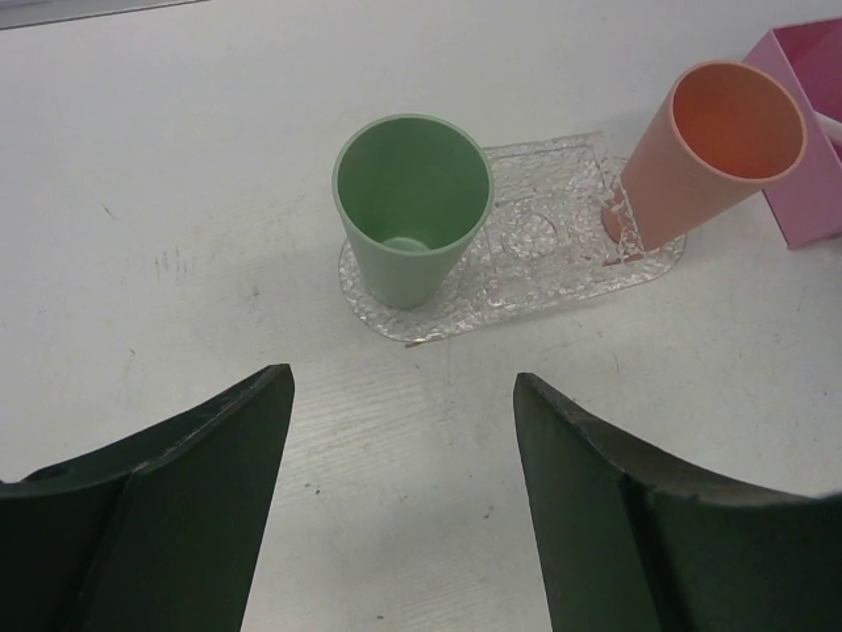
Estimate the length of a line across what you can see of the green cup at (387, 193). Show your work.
True size ~ 8.4 cm
Edges: (336, 159), (466, 246)
Size in pixels = sqrt((466 - 336)**2 + (246 - 159)**2) = 156 px
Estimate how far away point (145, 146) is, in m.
0.415
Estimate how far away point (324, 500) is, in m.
0.353
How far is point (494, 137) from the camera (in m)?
0.445
